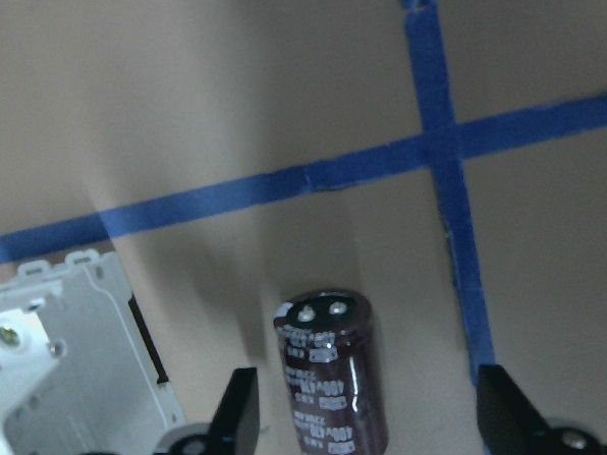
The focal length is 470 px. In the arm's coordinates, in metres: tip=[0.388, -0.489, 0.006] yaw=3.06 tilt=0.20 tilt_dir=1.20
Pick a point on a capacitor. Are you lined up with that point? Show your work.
Capacitor: pixel (332, 374)
Going straight down, the gripper lands at: (365, 386)
Error right in the image ~ -0.010 m
Error up in the image ~ 0.020 m
Image right, in the arm's axes = (cos(yaw), sin(yaw)) = (cos(3.06), sin(3.06)) = (-0.997, 0.082)
Image up, in the arm's axes = (-sin(yaw), cos(yaw)) = (-0.082, -0.997)
Move = error right * image right + error up * image up = -0.010 * (-0.997, 0.082) + 0.020 * (-0.082, -0.997) = (0.008, -0.021) m
New position = tip + move = (0.388, -0.489) + (0.008, -0.021) = (0.396, -0.510) m
Distance to move = sqrt(0.008**2 + (-0.021)**2) = 0.022 m
Lined up (within 0.02 m)? 0.022 >= 0.02, so no
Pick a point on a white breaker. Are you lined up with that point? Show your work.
White breaker: pixel (60, 368)
Going straight down, the gripper lands at: (365, 386)
Error right in the image ~ -0.080 m
Error up in the image ~ 0.030 m
Image right, in the arm's axes = (cos(yaw), sin(yaw)) = (cos(3.06), sin(3.06)) = (-0.997, 0.082)
Image up, in the arm's axes = (-sin(yaw), cos(yaw)) = (-0.082, -0.997)
Move = error right * image right + error up * image up = -0.080 * (-0.997, 0.082) + 0.030 * (-0.082, -0.997) = (0.077, -0.036) m
New position = tip + move = (0.388, -0.489) + (0.077, -0.036) = (0.465, -0.525) m
Distance to move = sqrt(0.077**2 + (-0.036)**2) = 0.085 m
Lined up (within 0.02 m)? 0.085 >= 0.02, so no
